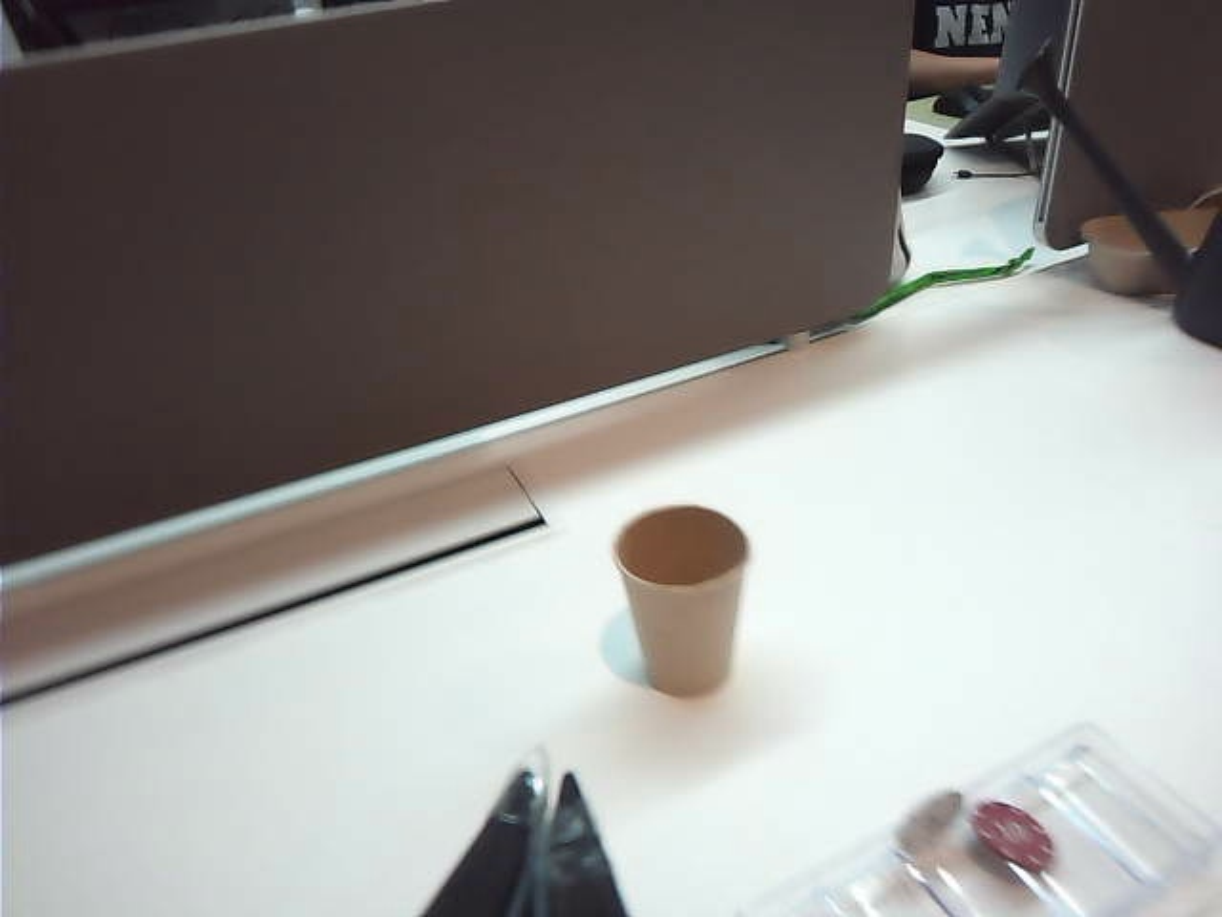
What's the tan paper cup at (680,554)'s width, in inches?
2.3in
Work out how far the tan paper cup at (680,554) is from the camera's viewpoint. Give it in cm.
50.5cm
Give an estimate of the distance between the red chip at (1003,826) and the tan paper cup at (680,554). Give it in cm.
20.9cm
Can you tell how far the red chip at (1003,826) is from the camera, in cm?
40.7cm
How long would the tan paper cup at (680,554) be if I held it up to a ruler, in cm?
10.8cm
